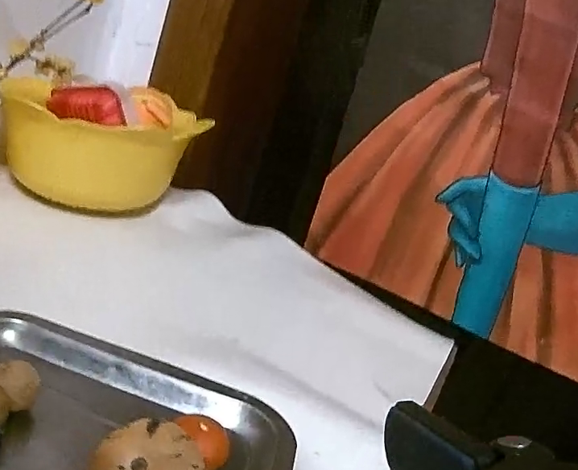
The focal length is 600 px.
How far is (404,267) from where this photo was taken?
0.86 meters

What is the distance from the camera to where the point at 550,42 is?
2.374 feet

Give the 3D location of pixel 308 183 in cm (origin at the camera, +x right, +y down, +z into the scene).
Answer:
(3.0, -7.5, 88.3)

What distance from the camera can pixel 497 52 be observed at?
2.467 ft

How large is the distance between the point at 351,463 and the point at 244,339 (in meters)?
0.14

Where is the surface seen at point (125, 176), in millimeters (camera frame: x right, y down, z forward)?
(-147, -54, 531)

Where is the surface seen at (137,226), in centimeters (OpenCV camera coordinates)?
(-14.6, -0.9, 56.8)

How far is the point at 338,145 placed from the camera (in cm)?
85.6

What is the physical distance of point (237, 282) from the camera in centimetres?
52.5

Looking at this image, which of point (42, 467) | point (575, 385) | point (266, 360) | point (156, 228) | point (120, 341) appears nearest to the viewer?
point (42, 467)

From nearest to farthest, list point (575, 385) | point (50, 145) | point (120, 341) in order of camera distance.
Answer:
point (120, 341), point (50, 145), point (575, 385)

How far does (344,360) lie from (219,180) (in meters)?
0.40

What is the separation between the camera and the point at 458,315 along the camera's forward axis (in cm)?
84.2

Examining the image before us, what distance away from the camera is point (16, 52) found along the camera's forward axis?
471mm

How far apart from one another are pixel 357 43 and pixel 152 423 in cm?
68.4

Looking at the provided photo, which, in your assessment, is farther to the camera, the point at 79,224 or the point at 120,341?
the point at 79,224

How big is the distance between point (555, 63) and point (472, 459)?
0.76m

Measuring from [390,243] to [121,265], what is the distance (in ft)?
1.55

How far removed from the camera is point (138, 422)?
0.25 meters

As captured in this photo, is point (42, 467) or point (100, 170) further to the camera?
point (100, 170)

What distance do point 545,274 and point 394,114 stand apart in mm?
303

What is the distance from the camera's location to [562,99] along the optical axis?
73.4cm

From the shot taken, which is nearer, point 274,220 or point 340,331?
point 340,331
